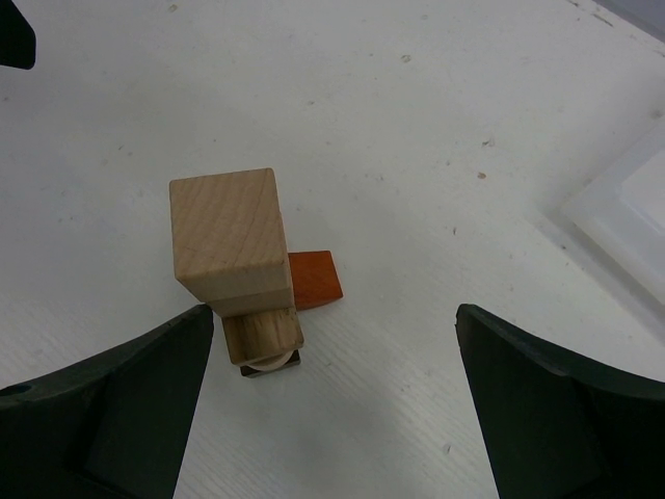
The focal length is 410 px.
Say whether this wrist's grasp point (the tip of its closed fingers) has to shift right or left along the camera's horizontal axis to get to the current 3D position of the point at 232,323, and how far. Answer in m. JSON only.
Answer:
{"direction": "left", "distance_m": 0.042}

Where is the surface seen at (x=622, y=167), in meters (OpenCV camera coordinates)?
(0.156, -0.049, 0.224)

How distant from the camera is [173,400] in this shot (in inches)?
4.41

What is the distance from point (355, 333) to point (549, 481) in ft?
0.513

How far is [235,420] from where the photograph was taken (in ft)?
0.714

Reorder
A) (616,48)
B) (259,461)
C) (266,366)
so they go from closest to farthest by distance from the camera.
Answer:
(266,366), (259,461), (616,48)

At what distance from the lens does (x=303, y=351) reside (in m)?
0.232

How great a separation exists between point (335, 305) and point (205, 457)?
0.348ft

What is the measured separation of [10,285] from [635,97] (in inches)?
17.48

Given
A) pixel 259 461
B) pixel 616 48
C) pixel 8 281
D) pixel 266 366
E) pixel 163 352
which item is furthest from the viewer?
pixel 616 48

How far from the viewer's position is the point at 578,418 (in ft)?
0.245

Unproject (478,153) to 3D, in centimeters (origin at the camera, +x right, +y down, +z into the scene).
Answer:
(9.5, -7.1, 28.3)

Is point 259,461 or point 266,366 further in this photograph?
point 259,461

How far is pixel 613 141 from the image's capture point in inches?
11.55

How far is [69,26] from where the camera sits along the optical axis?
29.9 cm

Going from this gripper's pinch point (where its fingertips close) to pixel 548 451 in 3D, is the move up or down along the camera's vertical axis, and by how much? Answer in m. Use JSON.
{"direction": "down", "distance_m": 0.023}

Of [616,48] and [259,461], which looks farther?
[616,48]

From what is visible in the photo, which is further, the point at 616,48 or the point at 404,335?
the point at 616,48

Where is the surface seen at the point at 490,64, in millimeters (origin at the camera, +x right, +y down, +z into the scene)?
(115, -146, 310)

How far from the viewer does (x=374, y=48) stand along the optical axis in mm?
308

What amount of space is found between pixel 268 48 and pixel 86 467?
29.9cm

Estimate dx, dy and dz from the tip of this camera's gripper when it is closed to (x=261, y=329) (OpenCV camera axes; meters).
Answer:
(-0.030, 0.011, 0.012)

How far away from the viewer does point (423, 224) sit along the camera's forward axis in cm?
26.2

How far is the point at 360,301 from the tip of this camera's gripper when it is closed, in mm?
95

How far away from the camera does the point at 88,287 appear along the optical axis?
0.773 feet

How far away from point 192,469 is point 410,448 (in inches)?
4.52

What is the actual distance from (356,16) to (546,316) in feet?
0.858
